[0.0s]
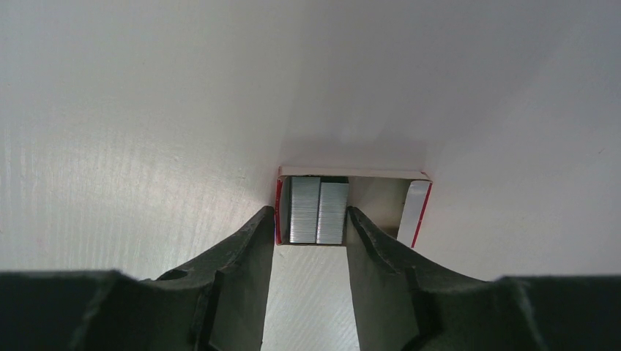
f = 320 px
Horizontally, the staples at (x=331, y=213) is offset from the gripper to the right.
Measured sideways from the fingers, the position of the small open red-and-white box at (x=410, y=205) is 46mm right.
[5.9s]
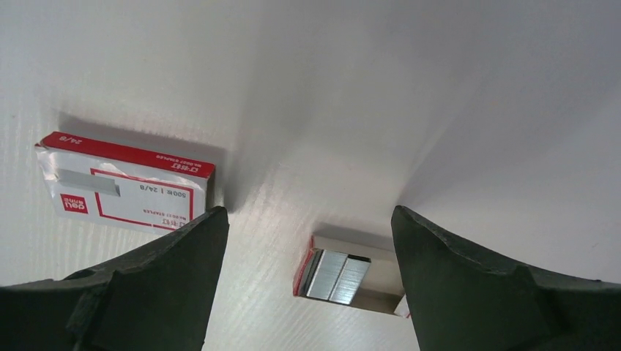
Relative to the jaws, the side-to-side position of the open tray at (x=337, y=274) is 14mm right.
